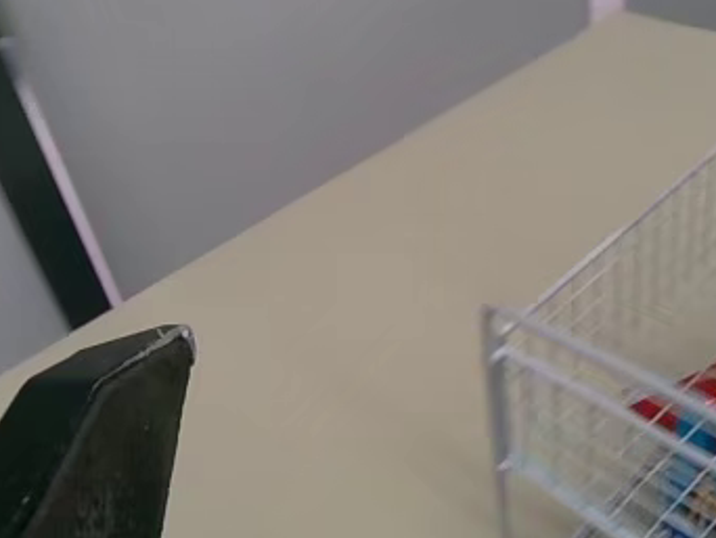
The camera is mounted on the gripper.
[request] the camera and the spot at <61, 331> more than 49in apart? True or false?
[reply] False
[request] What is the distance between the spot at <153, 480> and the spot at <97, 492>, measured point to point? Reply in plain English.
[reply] I get 0.7in.
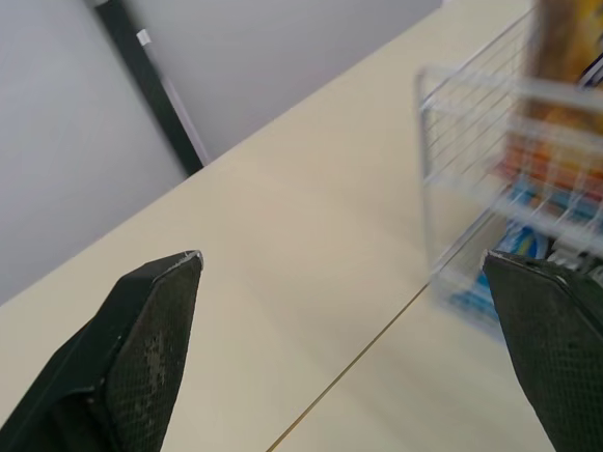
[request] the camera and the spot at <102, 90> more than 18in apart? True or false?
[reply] True
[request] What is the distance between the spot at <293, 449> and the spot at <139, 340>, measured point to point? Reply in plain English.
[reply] I get 11.6in.
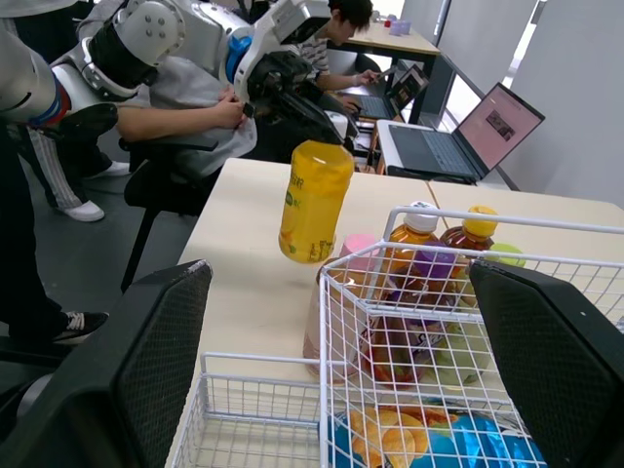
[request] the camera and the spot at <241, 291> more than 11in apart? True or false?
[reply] True
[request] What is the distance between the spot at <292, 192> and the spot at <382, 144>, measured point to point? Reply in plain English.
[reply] I get 30.1in.
